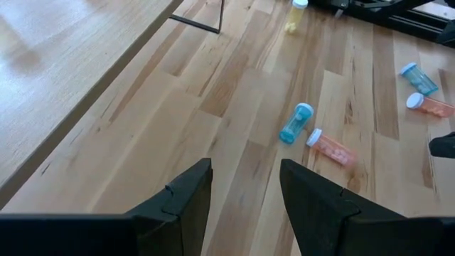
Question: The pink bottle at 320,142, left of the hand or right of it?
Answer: right

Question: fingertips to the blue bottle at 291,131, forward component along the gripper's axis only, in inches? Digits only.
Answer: 8.0

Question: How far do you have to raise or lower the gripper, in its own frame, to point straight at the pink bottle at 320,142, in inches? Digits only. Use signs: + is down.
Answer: 2.7

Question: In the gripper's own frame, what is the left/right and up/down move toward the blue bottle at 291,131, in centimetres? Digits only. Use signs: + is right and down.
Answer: [7.6, 5.5]

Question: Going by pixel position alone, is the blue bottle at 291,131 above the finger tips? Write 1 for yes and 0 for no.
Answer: 1

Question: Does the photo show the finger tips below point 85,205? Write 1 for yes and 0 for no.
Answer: 0

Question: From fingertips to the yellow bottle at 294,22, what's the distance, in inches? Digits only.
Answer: 16.4

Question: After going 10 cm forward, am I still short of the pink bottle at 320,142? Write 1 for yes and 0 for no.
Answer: 1

